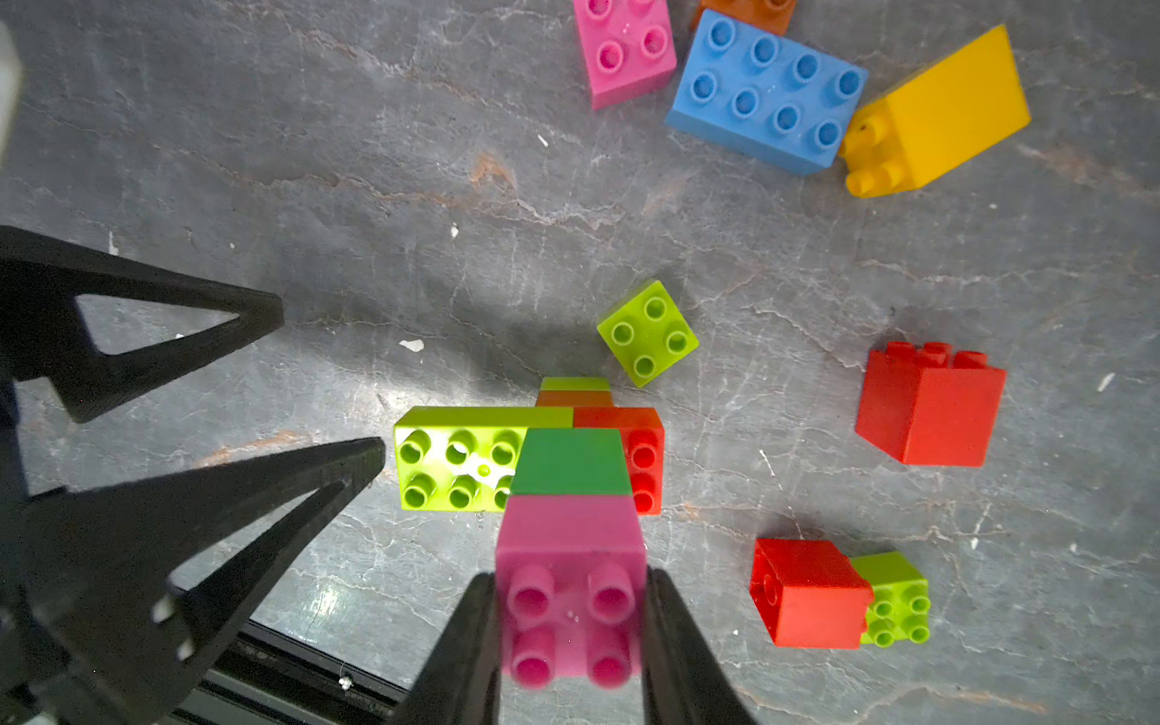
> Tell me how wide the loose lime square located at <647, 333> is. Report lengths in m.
Approximately 0.031m.
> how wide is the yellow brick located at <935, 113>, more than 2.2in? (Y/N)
N
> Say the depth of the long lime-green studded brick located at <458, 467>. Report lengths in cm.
The long lime-green studded brick located at <458, 467> sits about 14.2cm away.
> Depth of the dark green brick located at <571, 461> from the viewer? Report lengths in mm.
It's about 117mm away.
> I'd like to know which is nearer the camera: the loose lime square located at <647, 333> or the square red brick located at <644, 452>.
The square red brick is closer to the camera.
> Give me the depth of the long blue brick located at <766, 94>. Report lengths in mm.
Around 148mm.
